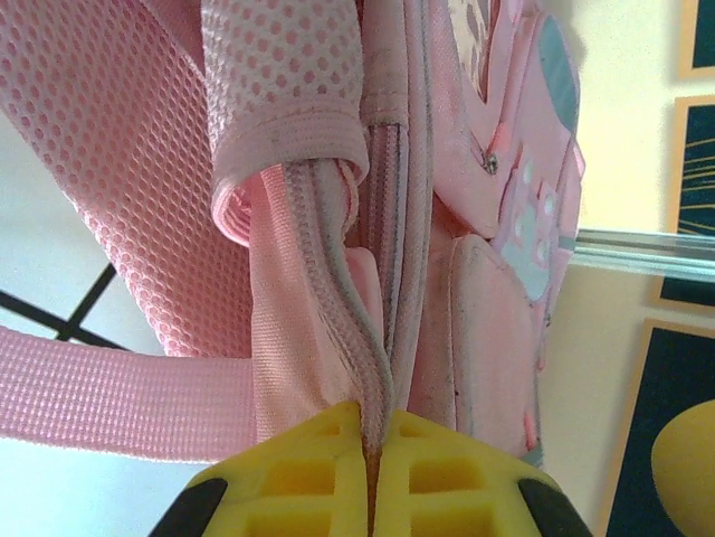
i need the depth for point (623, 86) ~43.7 centimeters.
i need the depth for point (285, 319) ~9.6 centimeters.
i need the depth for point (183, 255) ~12.7 centimeters.
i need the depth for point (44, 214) ~12.8 centimeters.
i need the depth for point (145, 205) ~12.2 centimeters.
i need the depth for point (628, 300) ~60.0 centimeters.
